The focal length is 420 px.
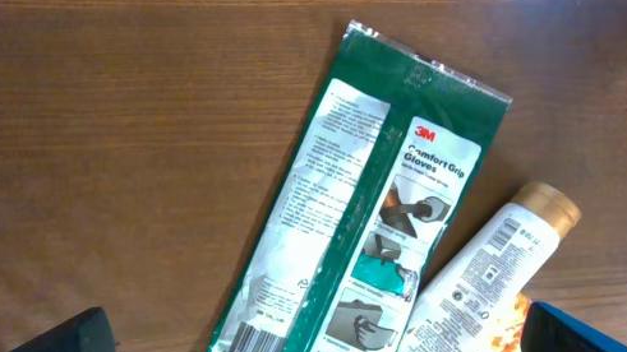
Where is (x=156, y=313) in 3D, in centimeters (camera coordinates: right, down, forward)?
(-12.0, 10.5, 31.6)

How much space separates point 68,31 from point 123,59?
1.64 inches

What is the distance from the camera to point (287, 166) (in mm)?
323

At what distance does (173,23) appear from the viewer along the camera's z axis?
30.9 cm

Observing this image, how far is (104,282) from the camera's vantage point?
1.017 ft

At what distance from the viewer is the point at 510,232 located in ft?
1.018

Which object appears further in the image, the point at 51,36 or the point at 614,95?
the point at 614,95

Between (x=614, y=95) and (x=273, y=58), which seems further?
(x=614, y=95)

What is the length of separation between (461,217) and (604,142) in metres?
0.154

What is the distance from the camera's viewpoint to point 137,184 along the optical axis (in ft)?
1.017

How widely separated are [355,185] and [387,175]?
0.026m

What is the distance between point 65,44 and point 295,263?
231 mm

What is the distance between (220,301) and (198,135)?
129mm

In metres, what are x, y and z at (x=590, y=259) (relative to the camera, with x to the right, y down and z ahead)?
(0.252, 0.076, 0.368)

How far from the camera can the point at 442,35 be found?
1.117ft

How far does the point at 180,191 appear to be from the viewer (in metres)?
0.315

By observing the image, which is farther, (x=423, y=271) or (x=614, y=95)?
(x=614, y=95)

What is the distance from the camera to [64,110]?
0.987ft

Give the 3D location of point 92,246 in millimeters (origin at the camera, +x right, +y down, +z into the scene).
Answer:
(-164, 53, 308)

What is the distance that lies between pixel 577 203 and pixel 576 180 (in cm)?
2.1

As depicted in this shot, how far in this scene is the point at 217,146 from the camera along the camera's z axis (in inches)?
12.47
